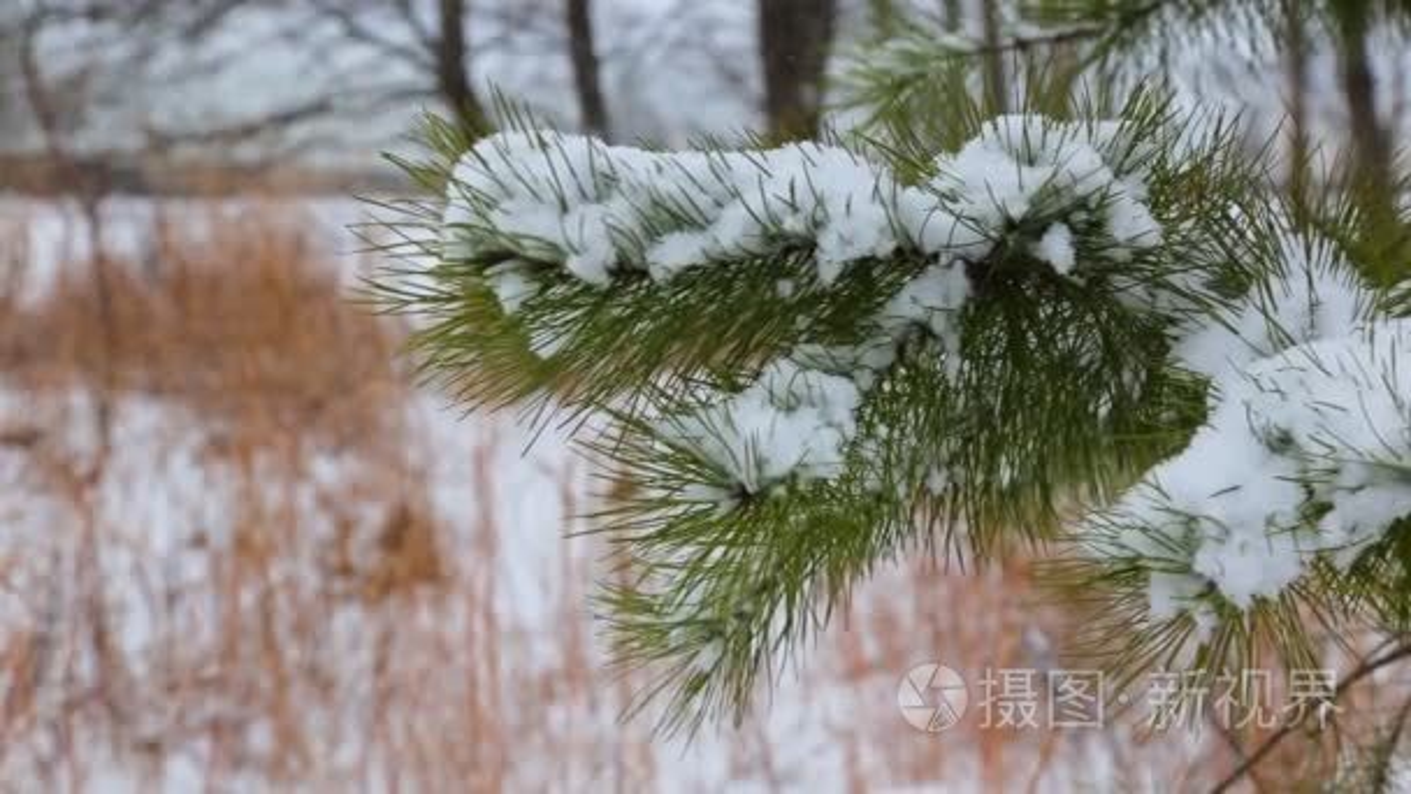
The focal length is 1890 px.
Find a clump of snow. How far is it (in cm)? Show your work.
Location: (785, 200)
Edges: (451, 207), (1140, 193)
Size in the image = sqrt((1140 - 451)**2 + (207 - 193)**2) = 689 px
Physical size ~ 35.0 cm
Depth = focal length * physical size / size in the image = 1890 * 35.0 / 689 = 96.0 cm
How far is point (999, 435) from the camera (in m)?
1.053
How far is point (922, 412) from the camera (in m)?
1.029
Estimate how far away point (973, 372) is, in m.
1.035
